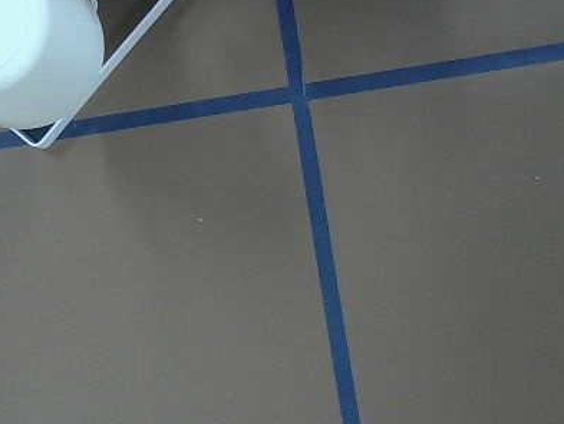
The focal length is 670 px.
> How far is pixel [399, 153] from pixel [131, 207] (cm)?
15.9 cm
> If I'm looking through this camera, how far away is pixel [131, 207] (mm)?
386 mm
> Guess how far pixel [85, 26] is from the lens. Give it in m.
0.272 m
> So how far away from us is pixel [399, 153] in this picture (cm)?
39.3 cm
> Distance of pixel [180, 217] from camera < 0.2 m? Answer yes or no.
no
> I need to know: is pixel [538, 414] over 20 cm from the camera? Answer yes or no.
yes
